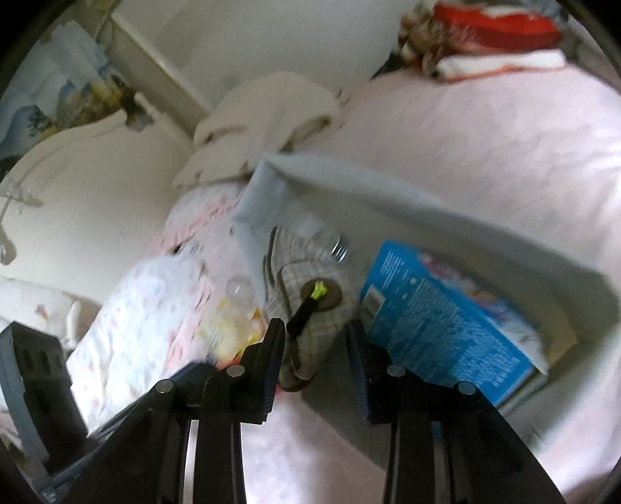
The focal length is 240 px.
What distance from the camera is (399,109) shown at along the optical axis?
17.87 inches

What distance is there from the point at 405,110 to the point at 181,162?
1.011 m

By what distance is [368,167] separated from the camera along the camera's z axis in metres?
0.370

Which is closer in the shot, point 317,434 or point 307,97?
point 317,434

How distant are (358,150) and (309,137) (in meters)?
0.233

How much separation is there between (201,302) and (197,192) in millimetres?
450

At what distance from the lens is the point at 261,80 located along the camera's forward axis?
0.622 meters

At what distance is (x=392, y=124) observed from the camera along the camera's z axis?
421 millimetres

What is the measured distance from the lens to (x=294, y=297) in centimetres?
13.8

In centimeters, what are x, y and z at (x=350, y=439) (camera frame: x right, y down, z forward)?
(2.9, 14.4, 15.6)

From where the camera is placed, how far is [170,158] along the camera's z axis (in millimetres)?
897

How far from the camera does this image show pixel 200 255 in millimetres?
585

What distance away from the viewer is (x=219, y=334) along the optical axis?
0.961 feet

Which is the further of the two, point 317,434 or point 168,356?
point 168,356

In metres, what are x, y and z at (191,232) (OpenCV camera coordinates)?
(-0.409, -0.104, 0.711)

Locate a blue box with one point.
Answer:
(446, 322)

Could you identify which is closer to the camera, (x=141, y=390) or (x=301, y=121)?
(x=141, y=390)

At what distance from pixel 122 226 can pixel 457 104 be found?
1.038 metres
